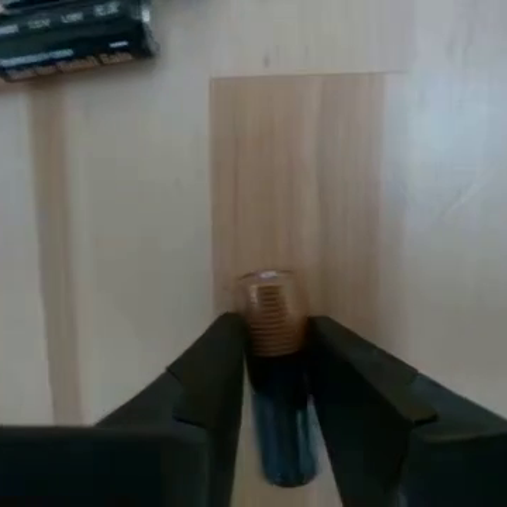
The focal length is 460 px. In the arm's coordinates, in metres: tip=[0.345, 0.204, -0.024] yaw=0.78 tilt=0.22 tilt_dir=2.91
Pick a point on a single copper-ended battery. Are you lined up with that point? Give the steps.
Single copper-ended battery: at (272, 364)
Spot straight below the gripper: (278, 334)
Error right in the image ≈ -0.001 m
Error up in the image ≈ 0.005 m (as if seen from straight overhead; perspective puts the point's pixel below the landing spot)
Image right, in the arm's axes = (cos(yaw), sin(yaw)) = (cos(0.78), sin(0.78)) = (0.711, 0.703)
Image up, in the arm's axes = (-sin(yaw), cos(yaw)) = (-0.703, 0.711)
Move = error right × image right + error up × image up = -0.001 × (0.711, 0.703) + 0.005 × (-0.703, 0.711) = (-0.004, 0.003) m
Goal = tip + move = (0.345, 0.204) + (-0.004, 0.003) = (0.341, 0.207) m
Length of the move = √((-0.004)² + 0.003²) = 0.005 m
Lined up (within 0.02 m)? 0.005 < 0.02, so yes
